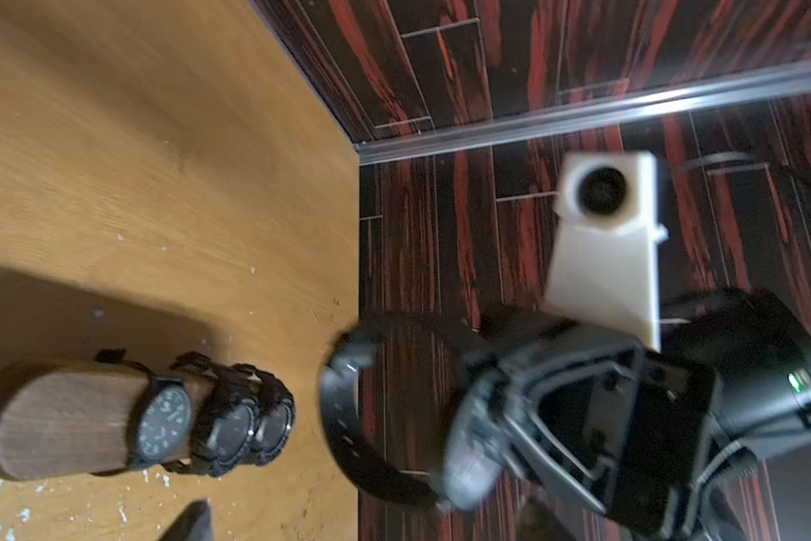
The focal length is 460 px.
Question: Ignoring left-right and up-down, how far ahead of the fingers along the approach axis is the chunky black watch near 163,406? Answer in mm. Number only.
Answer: 135

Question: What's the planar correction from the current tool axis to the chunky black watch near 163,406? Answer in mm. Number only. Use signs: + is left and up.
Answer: [108, -99]

